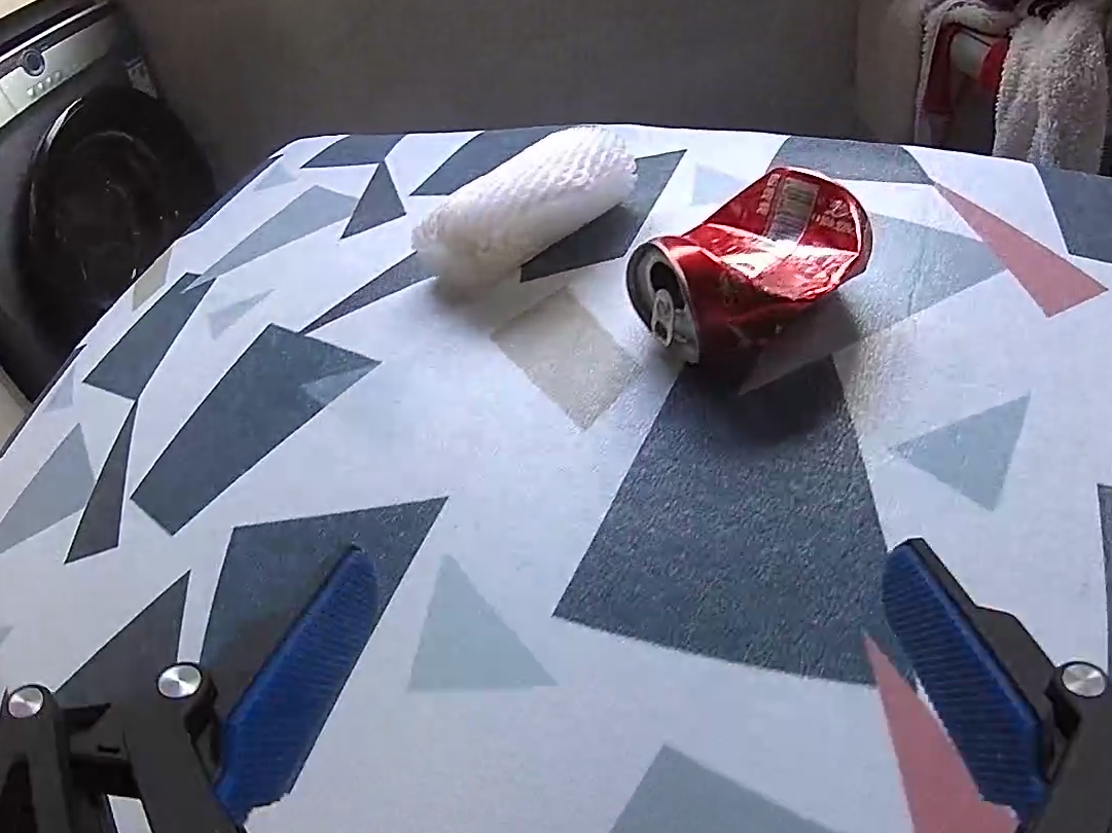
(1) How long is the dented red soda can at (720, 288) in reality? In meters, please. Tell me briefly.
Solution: The longest visible dimension of the dented red soda can at (720, 288) is 0.105 m.
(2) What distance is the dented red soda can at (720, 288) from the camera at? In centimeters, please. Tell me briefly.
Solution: From the lens, the dented red soda can at (720, 288) is about 23.3 cm away.
